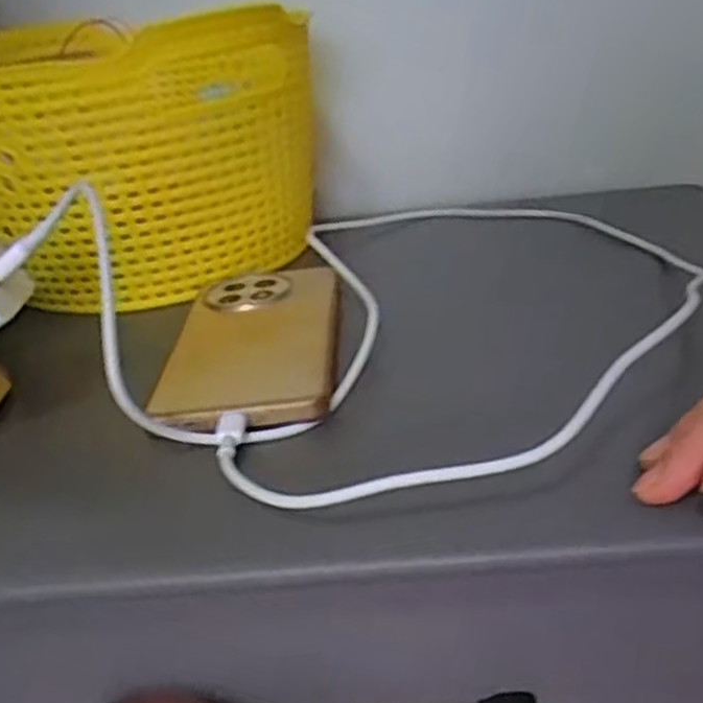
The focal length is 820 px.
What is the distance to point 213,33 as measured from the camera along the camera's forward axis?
17.19 inches

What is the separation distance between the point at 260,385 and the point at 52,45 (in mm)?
385

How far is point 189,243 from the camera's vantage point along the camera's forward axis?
0.47m

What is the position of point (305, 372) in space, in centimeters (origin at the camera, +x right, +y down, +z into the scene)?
(-2.0, 1.0, 35.5)

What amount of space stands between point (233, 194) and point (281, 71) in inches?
2.74

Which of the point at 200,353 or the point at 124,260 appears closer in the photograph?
the point at 200,353

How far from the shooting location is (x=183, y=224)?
463 mm

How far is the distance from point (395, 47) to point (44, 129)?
33.6 centimetres

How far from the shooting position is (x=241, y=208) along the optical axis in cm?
47.8

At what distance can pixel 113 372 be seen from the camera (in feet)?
0.97

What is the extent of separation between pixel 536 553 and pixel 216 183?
0.946ft

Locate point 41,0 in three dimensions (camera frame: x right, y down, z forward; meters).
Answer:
(-0.248, -0.274, 0.723)

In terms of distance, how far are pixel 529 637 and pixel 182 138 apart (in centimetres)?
30.0

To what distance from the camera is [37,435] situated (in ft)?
1.25

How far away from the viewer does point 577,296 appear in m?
0.53

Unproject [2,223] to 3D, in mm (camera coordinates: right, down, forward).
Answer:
(-191, -67, 473)

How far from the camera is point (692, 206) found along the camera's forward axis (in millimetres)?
571

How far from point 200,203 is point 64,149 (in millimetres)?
71

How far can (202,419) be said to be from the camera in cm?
33.4
